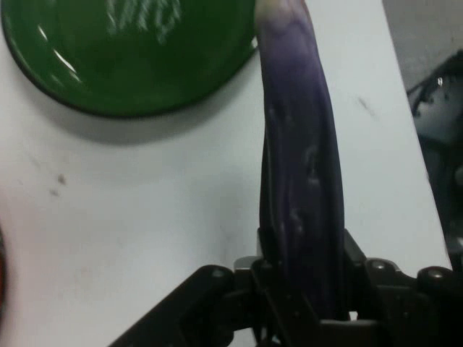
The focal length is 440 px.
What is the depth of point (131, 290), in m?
0.325
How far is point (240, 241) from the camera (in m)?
0.323
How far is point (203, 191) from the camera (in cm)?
33.3
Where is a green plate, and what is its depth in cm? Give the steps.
Pixel: (111, 58)
Edge pixels: (14, 58), (247, 58)
Span in the image = 247 − 14 = 233 px
Physical span ≈ 18.4 cm
Depth = focal length × physical span / span in the image = 440 × 18.4 / 233 = 34.7 cm
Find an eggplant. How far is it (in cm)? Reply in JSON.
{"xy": [301, 155], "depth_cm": 15.3}
